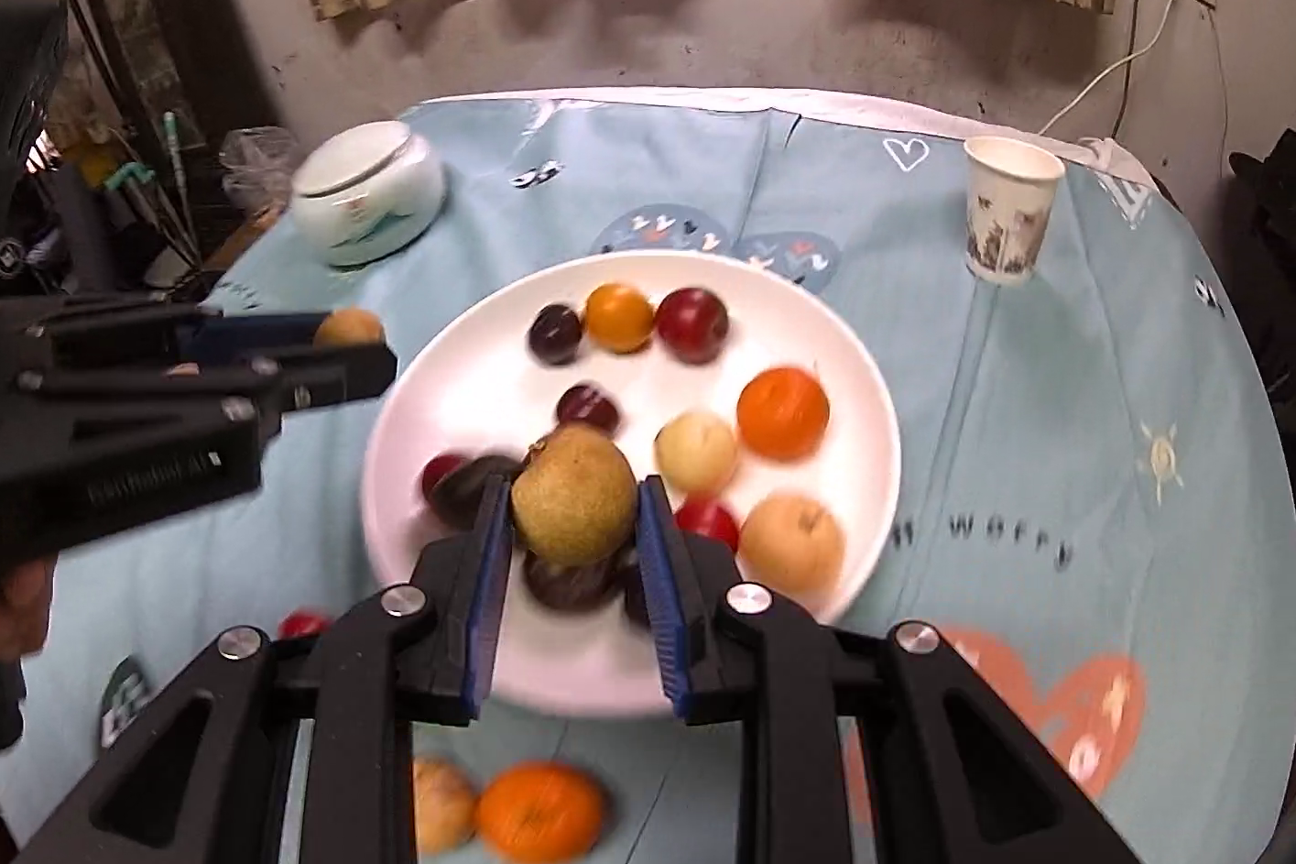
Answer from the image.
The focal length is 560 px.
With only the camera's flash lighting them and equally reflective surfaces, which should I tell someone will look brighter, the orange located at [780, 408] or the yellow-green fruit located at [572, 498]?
the yellow-green fruit
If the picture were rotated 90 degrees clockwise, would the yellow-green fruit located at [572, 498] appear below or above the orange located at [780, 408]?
above
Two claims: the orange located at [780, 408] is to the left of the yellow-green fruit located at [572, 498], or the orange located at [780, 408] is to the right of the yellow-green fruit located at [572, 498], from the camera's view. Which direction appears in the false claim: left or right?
left
